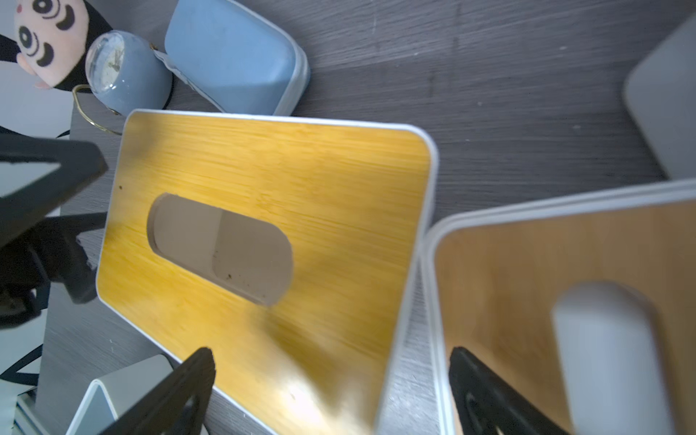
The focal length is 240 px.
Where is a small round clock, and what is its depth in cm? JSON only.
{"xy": [120, 71], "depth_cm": 26.5}
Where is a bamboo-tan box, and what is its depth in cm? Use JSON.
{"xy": [527, 264], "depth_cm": 9.9}
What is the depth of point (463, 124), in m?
0.167
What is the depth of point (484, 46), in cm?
16.4
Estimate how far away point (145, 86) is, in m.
0.278
